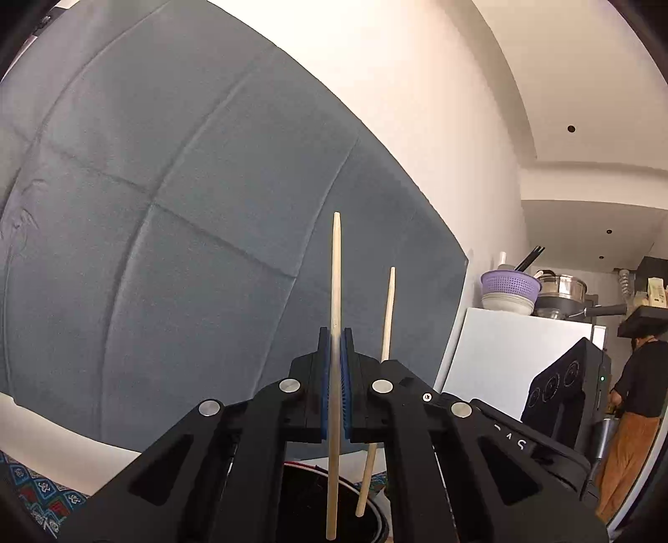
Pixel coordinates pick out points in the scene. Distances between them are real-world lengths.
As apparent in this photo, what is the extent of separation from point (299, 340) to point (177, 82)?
387mm

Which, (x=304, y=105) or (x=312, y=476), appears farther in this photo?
(x=304, y=105)

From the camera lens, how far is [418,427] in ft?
0.185

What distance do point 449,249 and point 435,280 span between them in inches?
4.42

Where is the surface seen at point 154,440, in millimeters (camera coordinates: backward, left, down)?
(-217, 229, 215)

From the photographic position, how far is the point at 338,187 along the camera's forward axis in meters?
0.384

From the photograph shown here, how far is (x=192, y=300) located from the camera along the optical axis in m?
0.255

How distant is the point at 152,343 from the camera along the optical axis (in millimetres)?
224

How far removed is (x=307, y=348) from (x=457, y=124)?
825 mm

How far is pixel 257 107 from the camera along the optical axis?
11.11 inches

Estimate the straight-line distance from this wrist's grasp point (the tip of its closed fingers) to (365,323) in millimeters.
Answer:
325

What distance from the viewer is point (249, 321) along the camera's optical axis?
303 mm

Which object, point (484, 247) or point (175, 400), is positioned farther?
point (484, 247)

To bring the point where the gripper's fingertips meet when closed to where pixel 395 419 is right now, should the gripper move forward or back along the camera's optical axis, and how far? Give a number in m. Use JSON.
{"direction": "back", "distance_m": 0.070}

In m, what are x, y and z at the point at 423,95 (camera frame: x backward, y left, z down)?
(-0.545, -0.246, -0.477)

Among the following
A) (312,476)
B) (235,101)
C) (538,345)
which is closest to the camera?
(312,476)

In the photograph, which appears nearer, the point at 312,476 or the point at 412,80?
the point at 312,476

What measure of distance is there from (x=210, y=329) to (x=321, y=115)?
1.128 ft

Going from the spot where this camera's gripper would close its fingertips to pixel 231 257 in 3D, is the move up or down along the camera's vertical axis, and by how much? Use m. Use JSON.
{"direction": "up", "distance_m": 0.053}

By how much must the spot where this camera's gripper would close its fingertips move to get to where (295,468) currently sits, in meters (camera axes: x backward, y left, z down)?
(-0.024, 0.028, 0.115)

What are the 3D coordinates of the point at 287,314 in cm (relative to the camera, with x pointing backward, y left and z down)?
(-33.9, 6.1, 5.6)

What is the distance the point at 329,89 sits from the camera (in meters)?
0.354

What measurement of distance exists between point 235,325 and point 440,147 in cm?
65.6

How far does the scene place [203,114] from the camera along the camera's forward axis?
0.238 m

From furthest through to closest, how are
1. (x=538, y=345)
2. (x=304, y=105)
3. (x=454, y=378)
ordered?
(x=454, y=378), (x=538, y=345), (x=304, y=105)

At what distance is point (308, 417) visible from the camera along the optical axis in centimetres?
6.6

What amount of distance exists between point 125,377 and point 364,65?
64.8 centimetres
